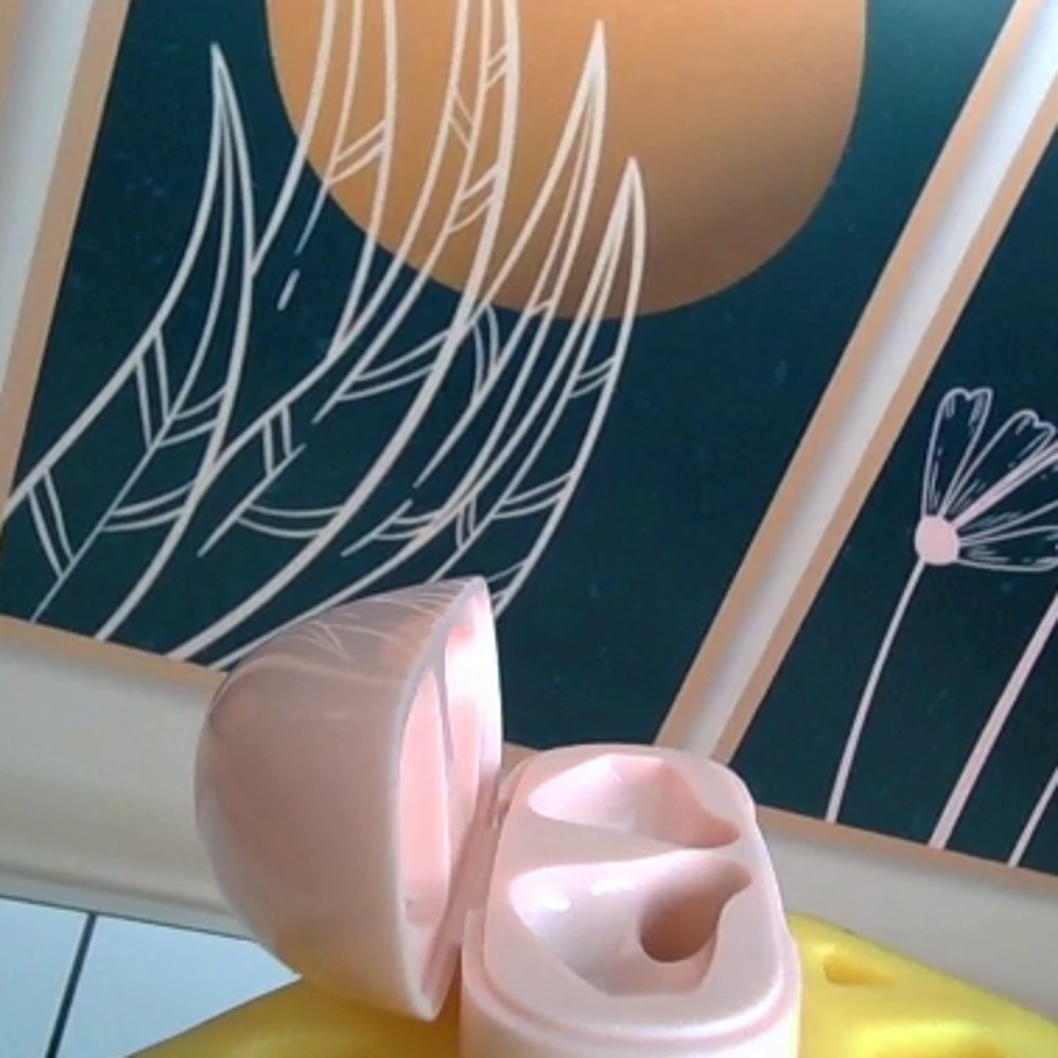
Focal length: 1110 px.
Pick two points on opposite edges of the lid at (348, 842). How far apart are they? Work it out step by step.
True size ≈ 2.7 cm
Endpoints: (348, 605), (348, 997)
Size in the image = 997 - 605 = 392 px
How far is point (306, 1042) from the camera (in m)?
0.07
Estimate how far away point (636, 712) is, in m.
0.54
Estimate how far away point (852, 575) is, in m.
0.54
